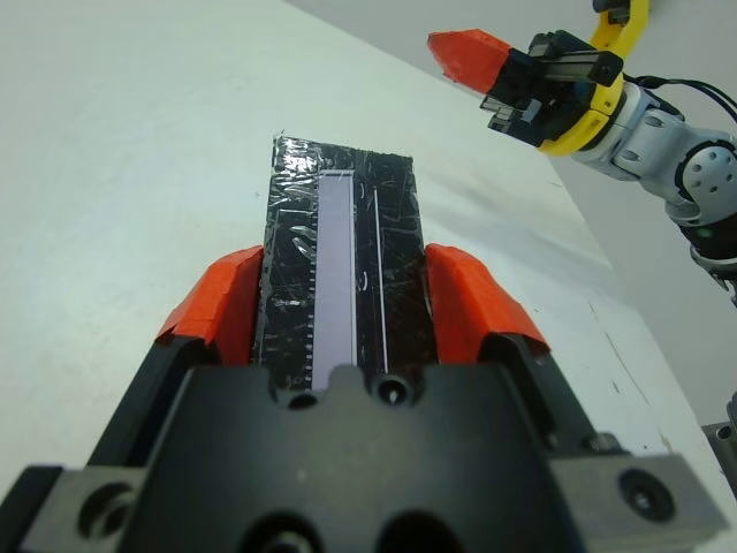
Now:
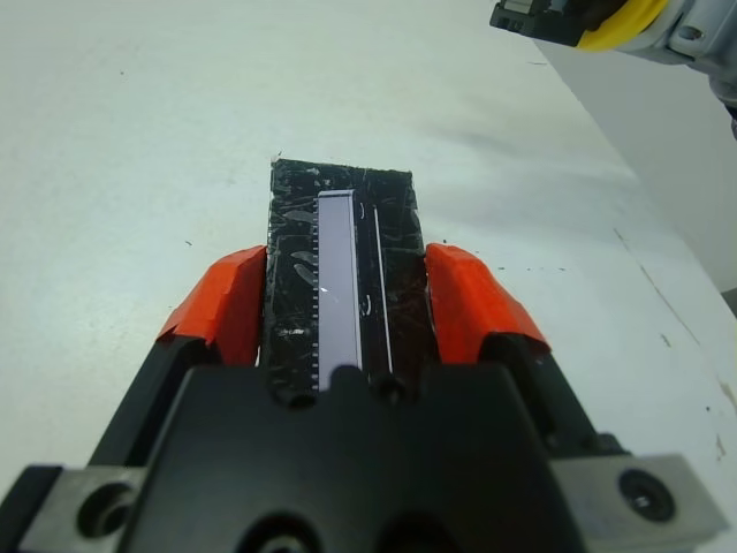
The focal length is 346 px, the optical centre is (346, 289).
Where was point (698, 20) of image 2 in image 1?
[636, 147]
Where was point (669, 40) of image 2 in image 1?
[614, 158]
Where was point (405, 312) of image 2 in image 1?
moved
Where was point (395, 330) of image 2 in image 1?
moved
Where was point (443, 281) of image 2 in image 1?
on the gripper
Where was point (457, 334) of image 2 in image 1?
on the gripper
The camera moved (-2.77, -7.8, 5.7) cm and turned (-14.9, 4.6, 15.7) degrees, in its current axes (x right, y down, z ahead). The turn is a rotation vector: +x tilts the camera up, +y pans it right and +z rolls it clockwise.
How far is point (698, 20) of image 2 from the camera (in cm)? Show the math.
Match in image 1: (636, 147)
Lens distortion: too large to triangulate
Depth by eye ≈ 15.6 cm
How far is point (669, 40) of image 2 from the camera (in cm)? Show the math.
Match in image 1: (614, 158)
Lens distortion: too large to triangulate
Depth by eye ≈ 16.6 cm
